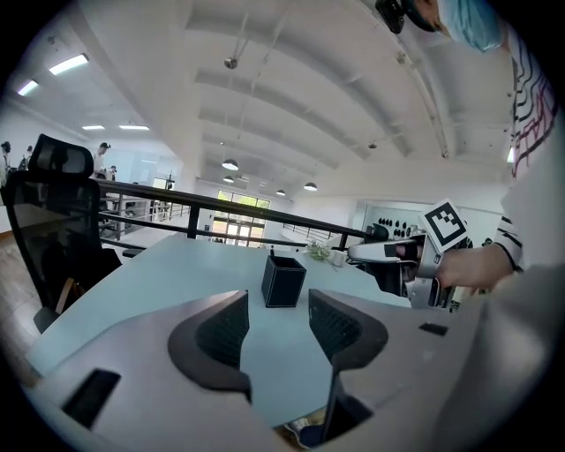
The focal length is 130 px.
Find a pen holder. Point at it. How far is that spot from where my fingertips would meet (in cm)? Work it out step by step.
Where the fingertips would meet: at (291, 287), depth: about 11.0 cm
Pen holder: at (283, 282), depth: about 32.6 cm
Forward = object depth - fingertip depth = 32.6 - 11.0 = 21.6 cm
Right of the fingertips: about -0.4 cm
Down from the fingertips: about 9.1 cm
Total distance = sqrt(forward^2 + right^2 + down^2) = sqrt(21.6^2 + (-0.4)^2 + 9.1^2) = 23.4 cm
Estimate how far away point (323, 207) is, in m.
6.457
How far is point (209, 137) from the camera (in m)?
4.311
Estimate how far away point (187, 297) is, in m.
0.277
